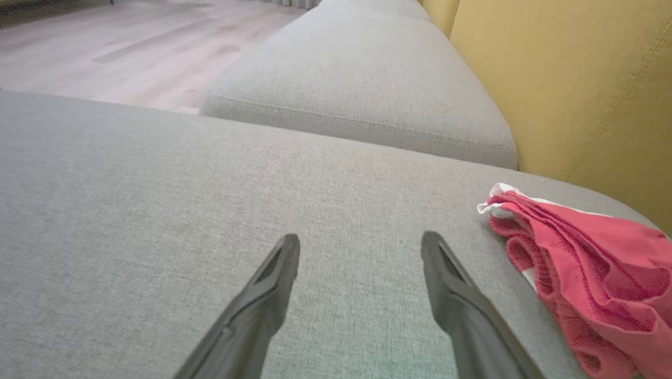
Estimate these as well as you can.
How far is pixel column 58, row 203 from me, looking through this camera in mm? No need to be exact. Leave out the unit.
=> 201
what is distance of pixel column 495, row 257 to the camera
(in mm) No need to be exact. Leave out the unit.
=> 207
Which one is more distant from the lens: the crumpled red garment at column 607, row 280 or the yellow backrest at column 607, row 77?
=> yellow backrest
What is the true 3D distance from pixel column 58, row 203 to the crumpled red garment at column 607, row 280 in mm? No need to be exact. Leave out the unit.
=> 327
